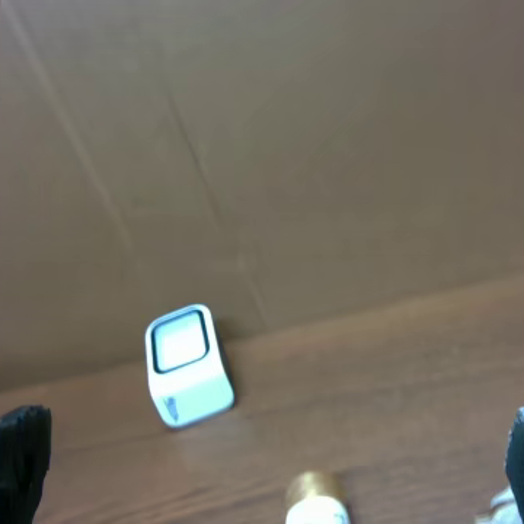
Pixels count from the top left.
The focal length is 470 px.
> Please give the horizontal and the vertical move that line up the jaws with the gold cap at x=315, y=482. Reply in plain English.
Roughly 0.029 meters to the right and 0.246 meters down.
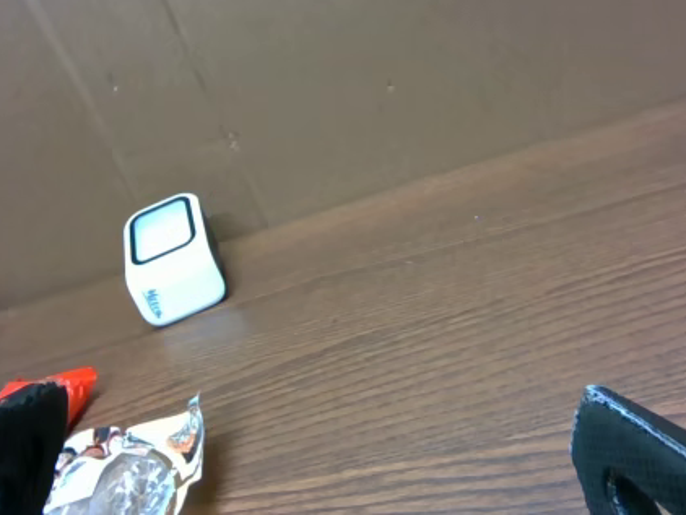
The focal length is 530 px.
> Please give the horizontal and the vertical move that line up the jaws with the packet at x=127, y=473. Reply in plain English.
Roughly 0.116 meters to the left and 0.203 meters down.
